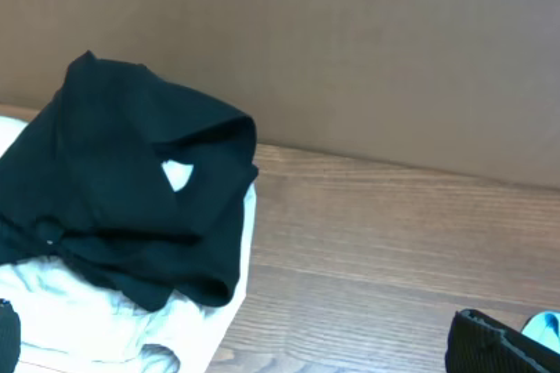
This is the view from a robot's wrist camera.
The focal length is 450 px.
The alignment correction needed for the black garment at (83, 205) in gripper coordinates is 11.5 centimeters to the left and 10.2 centimeters down.
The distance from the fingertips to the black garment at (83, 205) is 26.7 centimeters.
